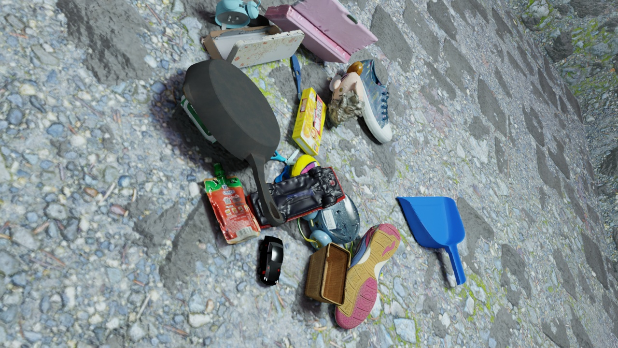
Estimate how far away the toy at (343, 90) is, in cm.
108.1
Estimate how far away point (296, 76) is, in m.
1.066
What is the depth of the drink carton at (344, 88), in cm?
118.5
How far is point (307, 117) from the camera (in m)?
1.014
